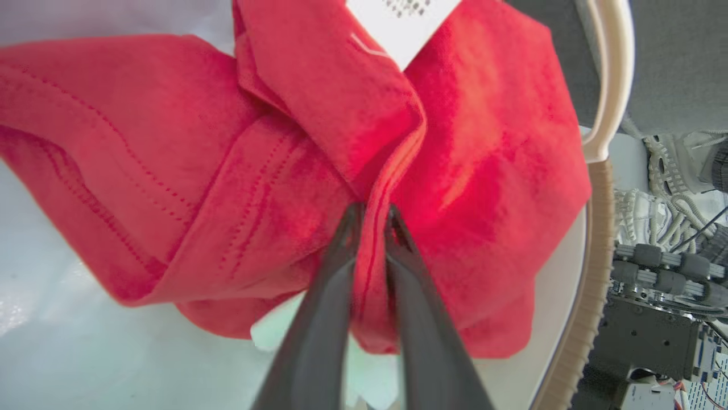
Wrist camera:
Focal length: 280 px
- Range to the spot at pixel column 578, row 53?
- 21.9cm
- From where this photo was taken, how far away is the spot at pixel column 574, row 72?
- 23.2cm
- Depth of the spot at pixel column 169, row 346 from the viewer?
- 14.1cm
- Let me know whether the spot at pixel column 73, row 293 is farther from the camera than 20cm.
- no
